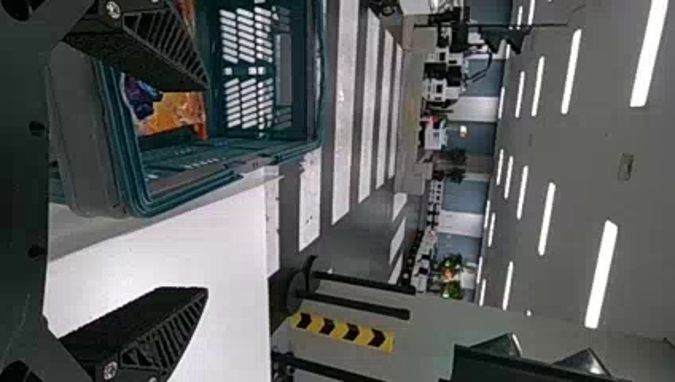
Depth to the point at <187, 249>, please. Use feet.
Looking through the camera, the point at <187, 249> is about 1.5 feet away.
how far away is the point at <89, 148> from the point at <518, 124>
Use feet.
Taking depth into account, the point at <518, 124> and the point at <89, 148> are 35.2 feet apart.
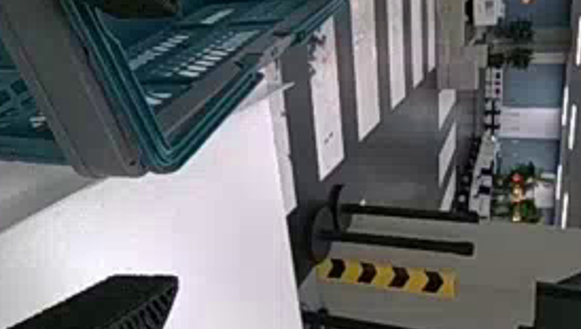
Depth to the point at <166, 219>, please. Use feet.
Looking through the camera, the point at <166, 219> is about 1.5 feet away.
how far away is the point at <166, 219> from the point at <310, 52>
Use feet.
Taking depth into account, the point at <310, 52> and the point at <166, 219> are 7.0 feet apart.
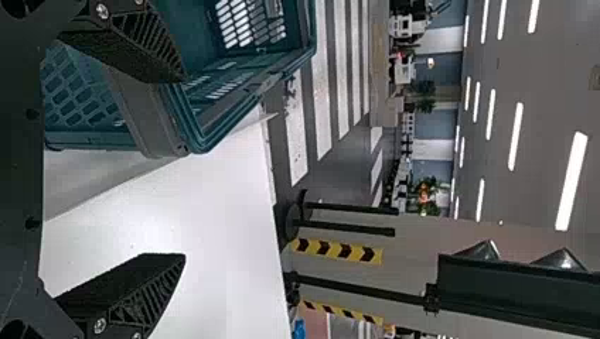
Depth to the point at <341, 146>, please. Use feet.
Looking through the camera, the point at <341, 146> is about 14.3 feet away.
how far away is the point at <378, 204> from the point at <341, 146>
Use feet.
Taking depth into account, the point at <341, 146> and the point at <378, 204> are 15.9 feet apart.
